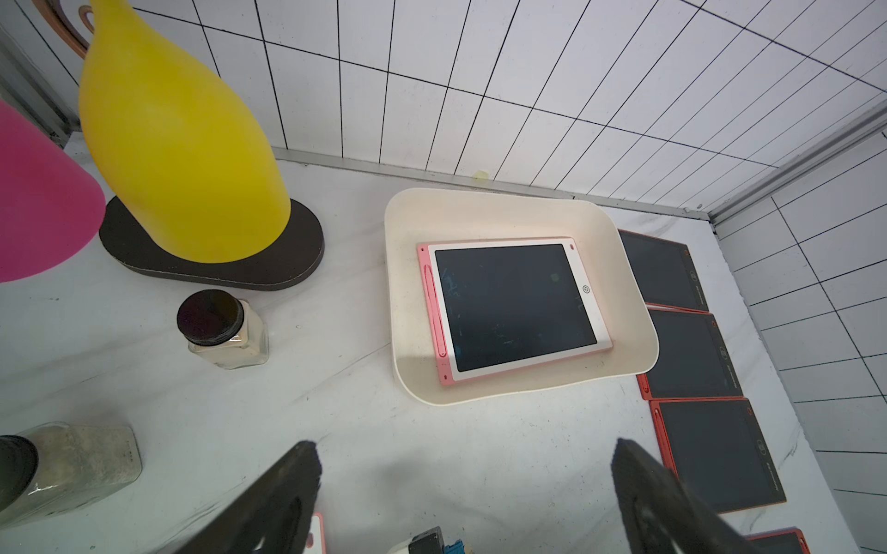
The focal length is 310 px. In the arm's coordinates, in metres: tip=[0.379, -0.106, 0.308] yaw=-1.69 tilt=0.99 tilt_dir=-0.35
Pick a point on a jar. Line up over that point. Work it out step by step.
Jar: at (223, 328)
Where the gripper would land: (370, 450)
Gap right in the picture: about -0.137 m
Gap up in the picture: about 0.084 m
Picture right, in the arm's axes = (cos(yaw), sin(yaw)) = (cos(-1.69), sin(-1.69)) = (-0.119, -0.993)
Picture up, in the arm's axes = (-sin(yaw), cos(yaw)) = (0.993, -0.119)
Move = gap right * picture right + gap up * picture up = -0.137 * (-0.119, -0.993) + 0.084 * (0.993, -0.119) = (0.100, 0.126) m
Target = tip + move = (0.379, -0.106) + (0.100, 0.126) = (0.479, 0.020) m
Length of the move = sqrt(0.100^2 + 0.126^2) = 0.161 m
Lined up already (within 0.02 m)? 0.161 >= 0.02, so no
